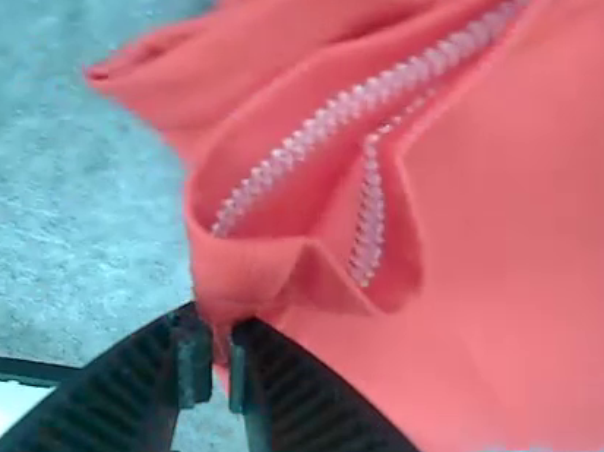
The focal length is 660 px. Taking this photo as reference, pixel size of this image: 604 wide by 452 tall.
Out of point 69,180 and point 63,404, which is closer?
point 63,404

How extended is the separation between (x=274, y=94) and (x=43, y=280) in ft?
0.358

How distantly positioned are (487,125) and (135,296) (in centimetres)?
11.8

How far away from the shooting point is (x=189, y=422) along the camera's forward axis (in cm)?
24.6

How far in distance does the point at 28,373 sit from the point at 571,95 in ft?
0.648

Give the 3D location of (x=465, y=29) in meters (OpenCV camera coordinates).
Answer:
(0.033, -0.040, 0.136)

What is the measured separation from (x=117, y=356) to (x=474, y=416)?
0.138 meters

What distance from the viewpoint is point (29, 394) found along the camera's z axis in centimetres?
23.5

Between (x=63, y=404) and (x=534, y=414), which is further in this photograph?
(x=534, y=414)

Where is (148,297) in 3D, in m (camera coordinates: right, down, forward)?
(-0.048, 0.023, 0.205)

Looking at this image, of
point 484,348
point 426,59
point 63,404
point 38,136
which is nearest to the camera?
point 63,404

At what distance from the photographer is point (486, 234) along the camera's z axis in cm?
17.0

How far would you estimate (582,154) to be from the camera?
6.09 inches

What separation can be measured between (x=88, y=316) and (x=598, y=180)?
0.155m

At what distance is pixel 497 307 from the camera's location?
18.6 centimetres

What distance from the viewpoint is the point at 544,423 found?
215 millimetres

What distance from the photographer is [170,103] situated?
147 mm

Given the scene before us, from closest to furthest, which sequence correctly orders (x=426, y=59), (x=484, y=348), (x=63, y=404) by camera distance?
(x=63, y=404) < (x=426, y=59) < (x=484, y=348)

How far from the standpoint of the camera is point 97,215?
18.4 centimetres

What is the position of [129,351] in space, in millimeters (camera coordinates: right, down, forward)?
(-30, 22, 114)

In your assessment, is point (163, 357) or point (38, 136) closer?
point (163, 357)

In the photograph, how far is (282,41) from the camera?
0.441 ft
